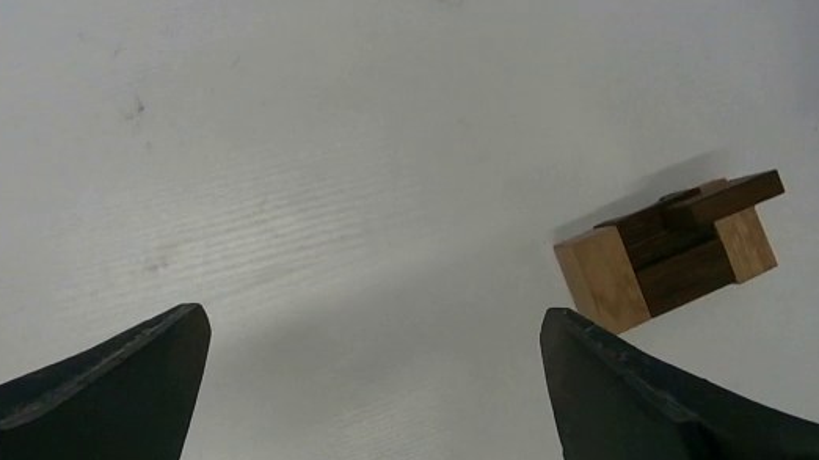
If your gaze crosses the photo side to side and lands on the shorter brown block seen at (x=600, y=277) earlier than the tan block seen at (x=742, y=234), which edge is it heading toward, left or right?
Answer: right
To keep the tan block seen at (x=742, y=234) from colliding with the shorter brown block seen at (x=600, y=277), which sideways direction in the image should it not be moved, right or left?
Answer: left
